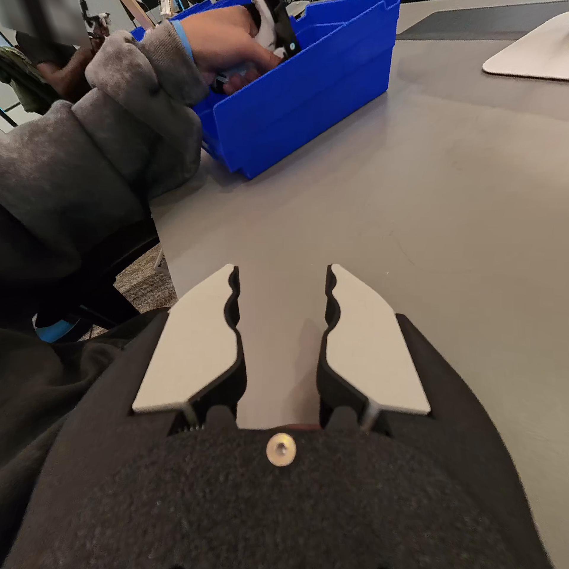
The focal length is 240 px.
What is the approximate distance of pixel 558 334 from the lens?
144 mm

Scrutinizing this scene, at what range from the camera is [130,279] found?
1.545m

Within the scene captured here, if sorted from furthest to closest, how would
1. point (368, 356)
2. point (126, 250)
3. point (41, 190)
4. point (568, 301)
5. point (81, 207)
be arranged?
point (126, 250) → point (81, 207) → point (41, 190) → point (568, 301) → point (368, 356)

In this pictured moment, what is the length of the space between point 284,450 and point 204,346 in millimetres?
40

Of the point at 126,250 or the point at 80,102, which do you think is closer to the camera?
the point at 80,102

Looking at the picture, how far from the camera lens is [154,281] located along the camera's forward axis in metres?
1.456

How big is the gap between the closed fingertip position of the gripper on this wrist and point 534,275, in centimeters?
17.6

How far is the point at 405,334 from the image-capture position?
8.2 cm

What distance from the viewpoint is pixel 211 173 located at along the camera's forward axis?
405 mm

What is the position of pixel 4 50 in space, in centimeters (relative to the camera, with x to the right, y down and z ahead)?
(-163.6, -136.6, 139.5)

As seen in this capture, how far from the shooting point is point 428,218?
0.720ft

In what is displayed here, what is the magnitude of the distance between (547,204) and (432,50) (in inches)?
15.60

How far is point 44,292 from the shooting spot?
0.352m

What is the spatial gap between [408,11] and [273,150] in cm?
56.6

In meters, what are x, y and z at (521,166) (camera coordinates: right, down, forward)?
(0.217, -0.108, 0.219)

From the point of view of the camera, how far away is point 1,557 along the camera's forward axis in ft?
0.506

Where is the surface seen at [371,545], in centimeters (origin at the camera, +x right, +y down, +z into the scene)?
(1.4, 4.2, 3.8)

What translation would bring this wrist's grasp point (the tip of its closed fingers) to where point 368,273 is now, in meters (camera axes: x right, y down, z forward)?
(0.074, 0.000, 0.064)

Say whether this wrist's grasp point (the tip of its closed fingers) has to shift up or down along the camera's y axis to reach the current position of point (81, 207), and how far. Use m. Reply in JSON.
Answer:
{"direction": "up", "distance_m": 0.096}

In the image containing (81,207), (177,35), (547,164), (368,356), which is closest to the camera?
(368,356)

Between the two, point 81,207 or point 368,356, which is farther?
point 81,207

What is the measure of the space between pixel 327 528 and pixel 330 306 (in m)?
0.073

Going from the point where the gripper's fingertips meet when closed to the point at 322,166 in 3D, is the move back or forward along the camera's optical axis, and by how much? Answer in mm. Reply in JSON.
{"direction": "forward", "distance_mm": 173}

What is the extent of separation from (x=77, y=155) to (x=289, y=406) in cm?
38.2

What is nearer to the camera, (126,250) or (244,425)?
(244,425)

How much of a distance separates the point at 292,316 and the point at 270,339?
28 millimetres

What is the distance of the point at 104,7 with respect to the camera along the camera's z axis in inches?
114.98
